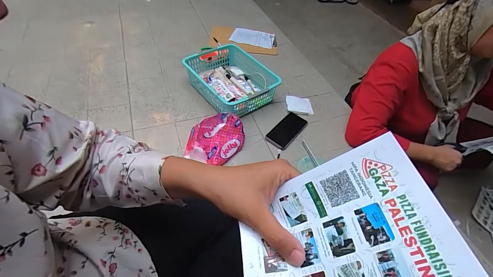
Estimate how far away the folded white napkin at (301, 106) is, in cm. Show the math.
Endpoints: (286, 103), (312, 108)
Physical size ≈ 10.0 cm
Size in pixels = √((312 − 286)² + (108 − 103)²) = 26 px
Focal length ≈ 240 px
Distance = focal length × physical size ÷ size in pixels = 240 × 10.0 ÷ 26 = 92.3 cm
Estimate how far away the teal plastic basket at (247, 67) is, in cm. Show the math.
Endpoints: (195, 53), (265, 105)
Physical size ≈ 31.7 cm
Size in pixels = √((265 − 195)² + (105 − 53)²) = 87 px
Distance = focal length × physical size ÷ size in pixels = 240 × 31.7 ÷ 87 = 87.4 cm
